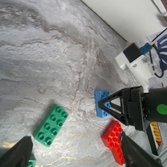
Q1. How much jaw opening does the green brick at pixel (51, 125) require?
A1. about 0.035 m

